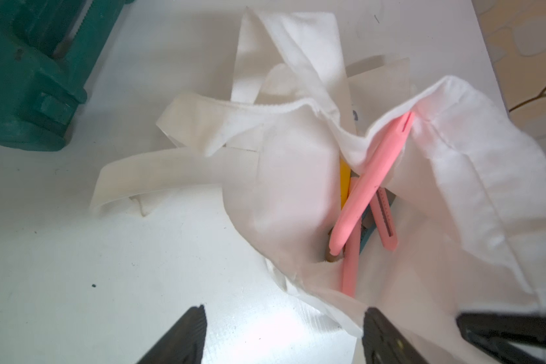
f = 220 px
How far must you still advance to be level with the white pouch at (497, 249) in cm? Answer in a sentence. Only counting the approach direction, the white pouch at (497, 249) is forward of the fingertip plane by 2.5 cm.
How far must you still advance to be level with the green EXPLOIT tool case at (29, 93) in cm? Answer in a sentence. Only counting the approach direction, the green EXPLOIT tool case at (29, 93) is forward of the fingertip plane by 12.4 cm.
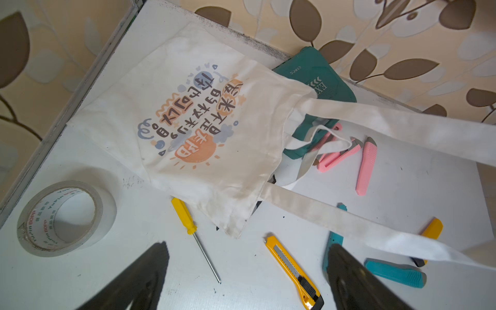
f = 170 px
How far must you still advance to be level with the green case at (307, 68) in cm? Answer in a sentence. Only counting the approach direction, the green case at (307, 68) is forward of the fingertip plane by 41.3 cm.
